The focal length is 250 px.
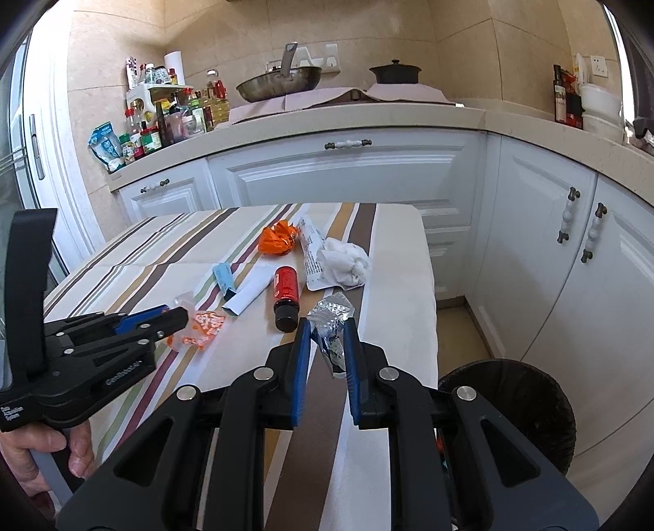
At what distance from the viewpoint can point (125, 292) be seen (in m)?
0.29

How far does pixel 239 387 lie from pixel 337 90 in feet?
2.37

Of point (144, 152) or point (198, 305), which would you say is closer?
point (198, 305)

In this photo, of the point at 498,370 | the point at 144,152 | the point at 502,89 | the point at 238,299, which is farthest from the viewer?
the point at 144,152

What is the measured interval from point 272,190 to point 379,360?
2.126 feet

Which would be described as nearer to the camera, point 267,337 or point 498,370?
point 267,337

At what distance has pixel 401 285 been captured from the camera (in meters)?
0.24

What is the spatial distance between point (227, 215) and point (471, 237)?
2.405 feet

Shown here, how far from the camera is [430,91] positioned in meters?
0.63

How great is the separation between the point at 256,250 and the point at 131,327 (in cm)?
21.0

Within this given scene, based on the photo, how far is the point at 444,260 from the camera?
31.74 inches

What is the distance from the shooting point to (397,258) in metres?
0.28

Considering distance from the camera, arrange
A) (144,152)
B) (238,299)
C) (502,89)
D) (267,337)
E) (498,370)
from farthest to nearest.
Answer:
(144,152) → (502,89) → (498,370) → (238,299) → (267,337)

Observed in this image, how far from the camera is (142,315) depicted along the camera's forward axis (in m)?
0.16

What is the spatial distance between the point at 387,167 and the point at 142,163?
72.9 centimetres

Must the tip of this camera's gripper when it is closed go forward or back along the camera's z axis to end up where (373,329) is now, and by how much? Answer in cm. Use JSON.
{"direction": "forward", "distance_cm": 7.2}

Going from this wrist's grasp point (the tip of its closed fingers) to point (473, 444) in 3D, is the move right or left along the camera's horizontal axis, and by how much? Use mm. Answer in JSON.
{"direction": "right", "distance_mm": 37}

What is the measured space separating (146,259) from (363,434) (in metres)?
0.44

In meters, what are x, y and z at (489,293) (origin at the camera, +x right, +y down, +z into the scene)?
(0.527, 0.096, 0.697)

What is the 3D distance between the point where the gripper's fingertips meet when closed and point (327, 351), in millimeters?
10

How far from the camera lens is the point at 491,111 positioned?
18.50 inches

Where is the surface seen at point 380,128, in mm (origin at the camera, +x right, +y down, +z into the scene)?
(134, -343, 564)

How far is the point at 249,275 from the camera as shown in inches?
11.28

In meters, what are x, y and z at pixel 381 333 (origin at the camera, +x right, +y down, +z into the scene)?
(0.044, 0.056, 0.196)

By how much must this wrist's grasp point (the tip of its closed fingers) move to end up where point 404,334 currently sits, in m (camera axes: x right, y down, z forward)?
(0.061, 0.020, 0.062)

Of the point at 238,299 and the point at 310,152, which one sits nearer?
the point at 238,299

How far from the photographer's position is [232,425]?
0.05m
